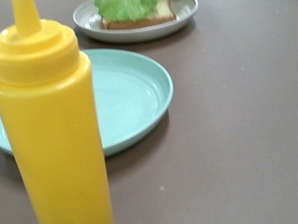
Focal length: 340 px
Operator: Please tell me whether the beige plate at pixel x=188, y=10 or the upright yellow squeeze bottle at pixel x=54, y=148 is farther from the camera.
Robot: the beige plate
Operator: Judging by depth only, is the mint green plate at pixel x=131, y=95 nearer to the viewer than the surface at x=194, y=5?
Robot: yep
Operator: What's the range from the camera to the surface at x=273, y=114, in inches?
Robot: 13.3 inches
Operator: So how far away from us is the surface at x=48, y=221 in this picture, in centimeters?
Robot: 17.7 centimeters
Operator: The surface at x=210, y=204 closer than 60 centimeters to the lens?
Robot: yep
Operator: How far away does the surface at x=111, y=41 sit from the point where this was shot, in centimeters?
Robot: 49.2 centimeters
